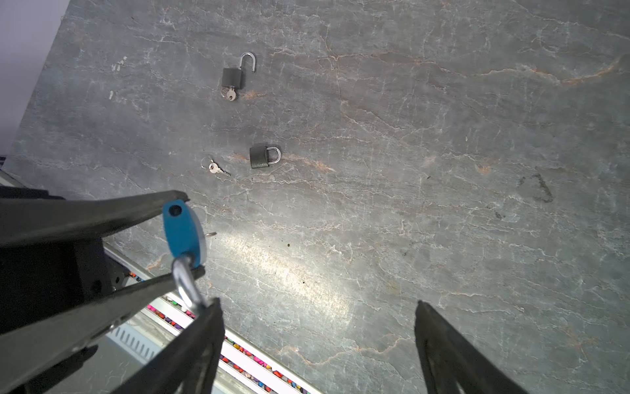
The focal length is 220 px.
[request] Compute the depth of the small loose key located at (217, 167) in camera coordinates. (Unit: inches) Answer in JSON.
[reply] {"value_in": 15}
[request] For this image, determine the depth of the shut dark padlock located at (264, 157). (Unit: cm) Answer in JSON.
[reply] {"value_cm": 35}
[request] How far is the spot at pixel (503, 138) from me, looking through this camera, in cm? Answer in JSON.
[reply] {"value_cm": 32}
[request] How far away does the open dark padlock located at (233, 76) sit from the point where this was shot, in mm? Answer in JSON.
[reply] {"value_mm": 367}
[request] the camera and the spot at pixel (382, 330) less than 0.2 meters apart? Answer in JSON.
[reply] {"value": false}
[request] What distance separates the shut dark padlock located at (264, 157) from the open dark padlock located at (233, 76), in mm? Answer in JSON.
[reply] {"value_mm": 139}
